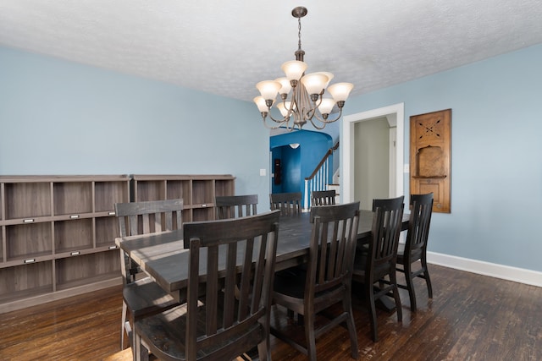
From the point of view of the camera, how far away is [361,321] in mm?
2076

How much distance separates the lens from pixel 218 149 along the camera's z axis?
402cm

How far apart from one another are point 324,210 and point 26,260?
8.86 feet

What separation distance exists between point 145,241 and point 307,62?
2383 millimetres

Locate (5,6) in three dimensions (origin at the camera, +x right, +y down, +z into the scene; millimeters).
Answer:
(-1892, -1243, 1904)

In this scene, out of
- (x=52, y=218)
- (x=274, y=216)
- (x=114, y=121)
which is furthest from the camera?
(x=114, y=121)

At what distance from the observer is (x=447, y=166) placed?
329cm

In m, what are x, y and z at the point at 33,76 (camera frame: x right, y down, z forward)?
(-2.34, -1.03, 2.63)

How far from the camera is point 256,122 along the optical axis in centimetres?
446

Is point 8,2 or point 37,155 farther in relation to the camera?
point 37,155

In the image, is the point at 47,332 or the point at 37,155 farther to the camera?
the point at 37,155

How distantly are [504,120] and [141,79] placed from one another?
13.7 feet

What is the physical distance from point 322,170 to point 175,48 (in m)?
4.19

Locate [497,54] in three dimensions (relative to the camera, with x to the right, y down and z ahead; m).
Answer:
(2.42, -1.35, 2.85)

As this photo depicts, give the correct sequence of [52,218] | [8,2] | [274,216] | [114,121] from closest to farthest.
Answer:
[274,216] < [8,2] < [52,218] < [114,121]

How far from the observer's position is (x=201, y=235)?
0.94 meters

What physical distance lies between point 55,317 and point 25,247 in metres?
0.82

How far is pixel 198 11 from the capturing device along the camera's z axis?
1998mm

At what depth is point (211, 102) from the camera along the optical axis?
12.9 ft

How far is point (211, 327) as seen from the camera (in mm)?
1037

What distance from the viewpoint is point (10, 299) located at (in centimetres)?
237

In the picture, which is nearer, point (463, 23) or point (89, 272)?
point (463, 23)

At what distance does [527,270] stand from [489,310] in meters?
1.00
